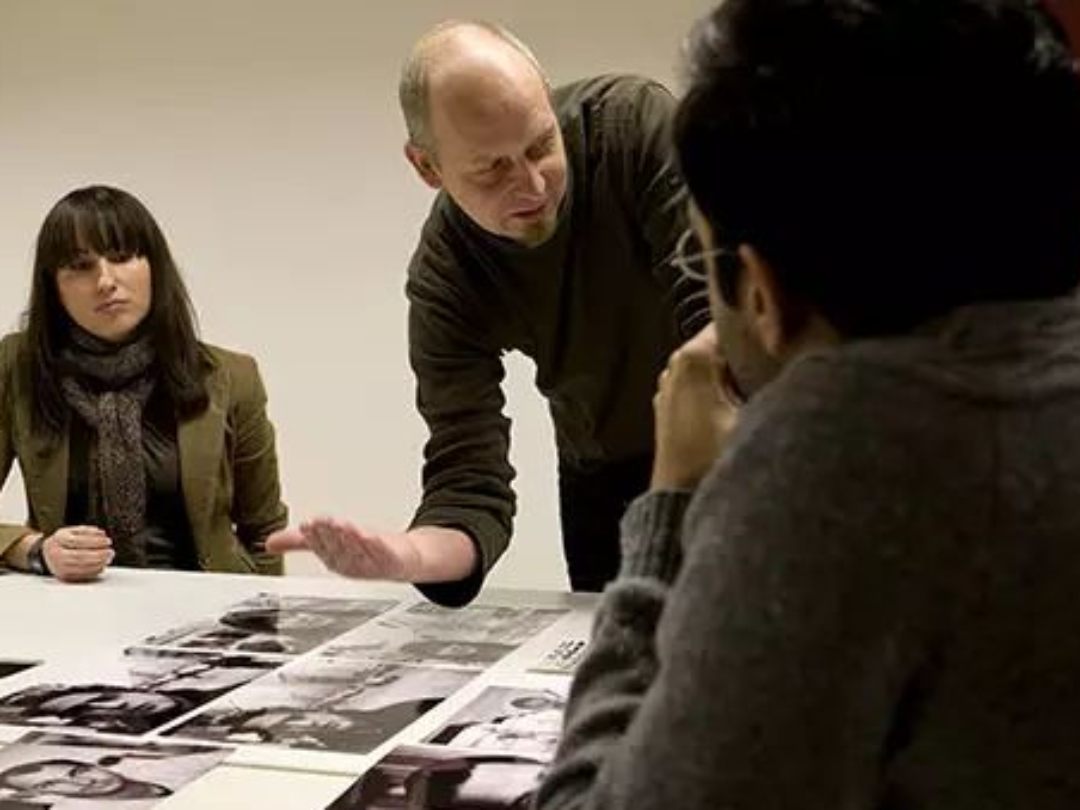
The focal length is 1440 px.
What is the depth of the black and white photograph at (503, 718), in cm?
132.2
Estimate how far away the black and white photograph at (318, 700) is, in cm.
139.2
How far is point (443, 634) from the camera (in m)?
1.653
